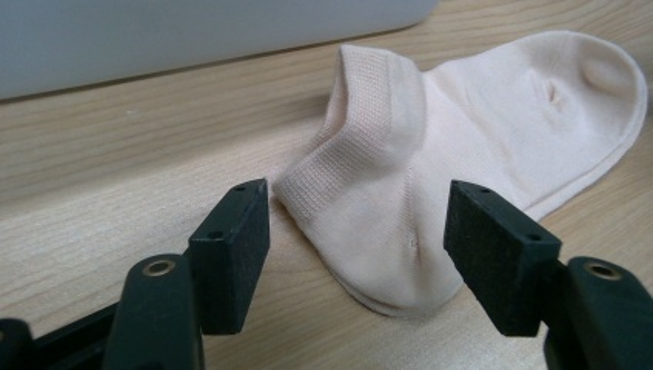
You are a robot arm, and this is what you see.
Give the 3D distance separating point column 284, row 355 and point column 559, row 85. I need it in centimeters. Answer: The distance from point column 284, row 355 to point column 559, row 85 is 19.6 centimeters.
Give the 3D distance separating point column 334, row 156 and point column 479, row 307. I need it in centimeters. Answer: The distance from point column 334, row 156 to point column 479, row 307 is 8.0 centimeters.
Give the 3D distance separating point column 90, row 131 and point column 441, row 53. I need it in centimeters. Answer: The distance from point column 90, row 131 to point column 441, row 53 is 17.8 centimeters.
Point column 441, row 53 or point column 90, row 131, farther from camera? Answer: Of point column 441, row 53 and point column 90, row 131, the one sitting further away is point column 441, row 53.
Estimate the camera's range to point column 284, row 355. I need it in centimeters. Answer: Looking through the camera, point column 284, row 355 is about 10.5 centimeters away.
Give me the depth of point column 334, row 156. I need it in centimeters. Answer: From the viewpoint of this photo, point column 334, row 156 is 10.5 centimeters away.
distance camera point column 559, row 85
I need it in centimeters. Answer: In this image, the depth of point column 559, row 85 is roughly 18.4 centimeters.
